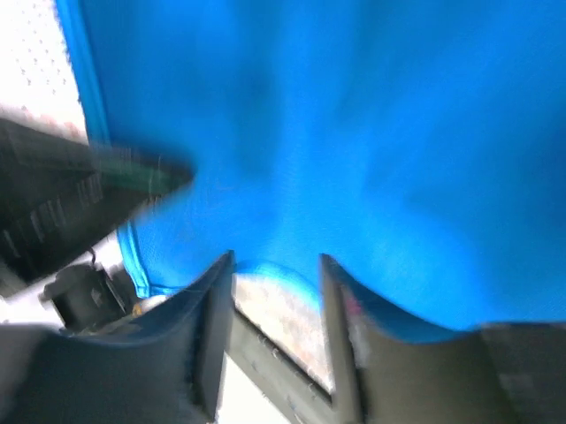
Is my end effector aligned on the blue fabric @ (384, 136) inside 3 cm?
nope
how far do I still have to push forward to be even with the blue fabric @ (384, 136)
approximately 4.3 cm
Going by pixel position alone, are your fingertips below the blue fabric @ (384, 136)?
yep
